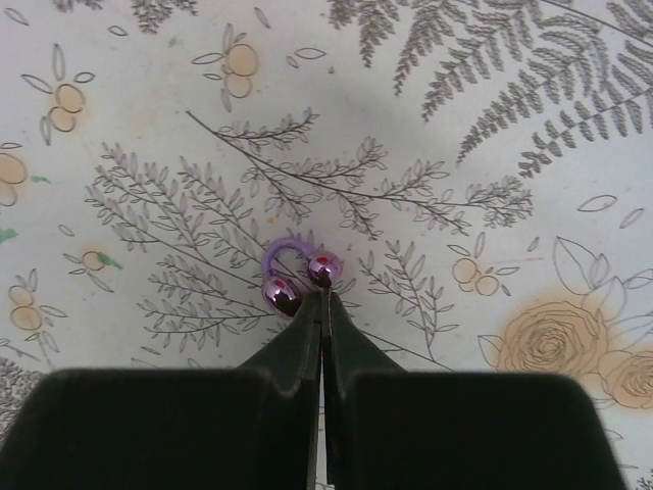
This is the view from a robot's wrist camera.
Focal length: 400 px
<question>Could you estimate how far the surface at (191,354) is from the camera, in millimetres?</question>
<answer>Roughly 164 millimetres.</answer>
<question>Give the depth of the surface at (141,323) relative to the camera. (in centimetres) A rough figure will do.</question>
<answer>Roughly 16 centimetres.</answer>
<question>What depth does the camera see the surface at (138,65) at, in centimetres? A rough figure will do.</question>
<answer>Roughly 13 centimetres.</answer>
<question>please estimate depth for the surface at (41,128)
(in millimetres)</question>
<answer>Roughly 138 millimetres.</answer>
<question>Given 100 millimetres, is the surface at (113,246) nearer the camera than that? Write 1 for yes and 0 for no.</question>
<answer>0</answer>
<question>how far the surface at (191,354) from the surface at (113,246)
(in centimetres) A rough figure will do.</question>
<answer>Roughly 5 centimetres.</answer>
